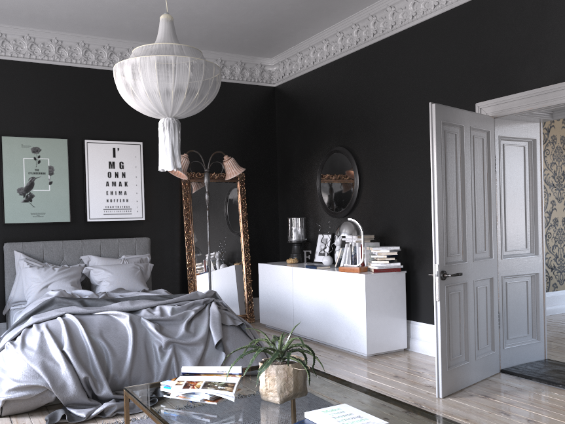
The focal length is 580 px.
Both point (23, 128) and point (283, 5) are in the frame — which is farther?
point (23, 128)

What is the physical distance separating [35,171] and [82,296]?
1.95m

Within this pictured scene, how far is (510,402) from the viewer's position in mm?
4522

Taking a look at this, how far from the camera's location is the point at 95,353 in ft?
15.4

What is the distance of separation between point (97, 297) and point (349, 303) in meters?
2.71

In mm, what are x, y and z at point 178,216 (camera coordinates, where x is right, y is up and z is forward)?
(-1460, -65, 8119)

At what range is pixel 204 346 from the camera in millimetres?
5170

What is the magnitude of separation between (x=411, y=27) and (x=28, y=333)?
192 inches

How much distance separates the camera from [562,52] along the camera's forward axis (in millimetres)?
4837

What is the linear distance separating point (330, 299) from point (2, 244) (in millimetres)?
4009

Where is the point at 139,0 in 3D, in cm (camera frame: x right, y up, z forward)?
(-156, 230, 637)

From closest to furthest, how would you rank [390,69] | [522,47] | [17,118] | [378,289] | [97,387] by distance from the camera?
[97,387] < [522,47] < [378,289] < [390,69] < [17,118]

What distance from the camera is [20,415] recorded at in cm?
446

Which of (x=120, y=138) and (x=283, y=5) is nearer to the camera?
(x=283, y=5)

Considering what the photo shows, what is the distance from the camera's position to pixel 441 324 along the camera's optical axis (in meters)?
4.66

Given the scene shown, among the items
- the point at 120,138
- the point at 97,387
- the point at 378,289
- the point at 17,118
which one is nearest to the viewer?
the point at 97,387

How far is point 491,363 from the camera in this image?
5.26m

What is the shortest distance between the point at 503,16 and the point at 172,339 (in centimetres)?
414

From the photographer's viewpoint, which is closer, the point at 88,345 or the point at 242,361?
the point at 88,345

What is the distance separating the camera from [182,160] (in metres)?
7.38

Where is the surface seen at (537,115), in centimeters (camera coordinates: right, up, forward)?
(237, 90, 545)

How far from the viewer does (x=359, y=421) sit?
2402 mm

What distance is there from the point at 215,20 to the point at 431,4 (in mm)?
2569
